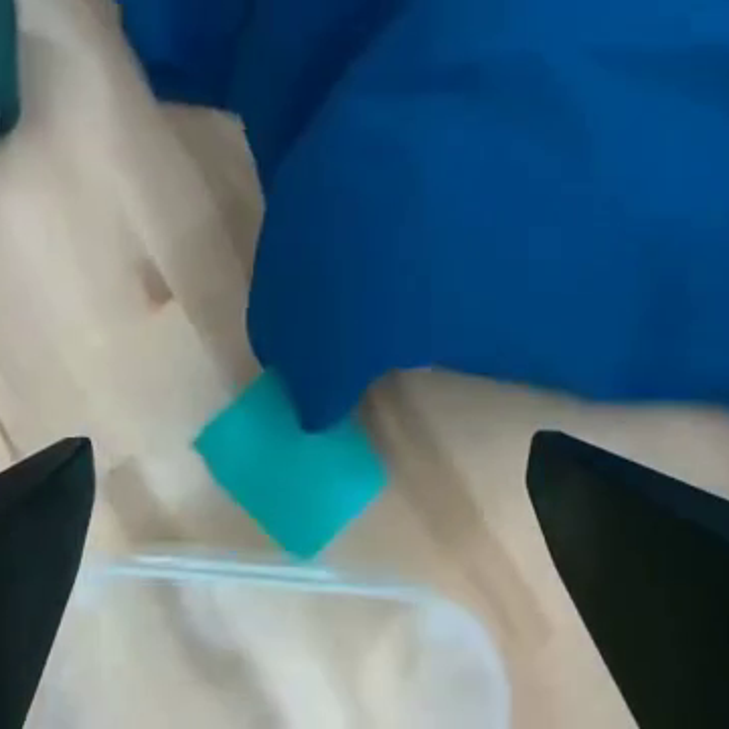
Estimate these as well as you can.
The straight-line distance between the gripper tips and the lighter teal roll @ (290, 464) is 0.091 metres.
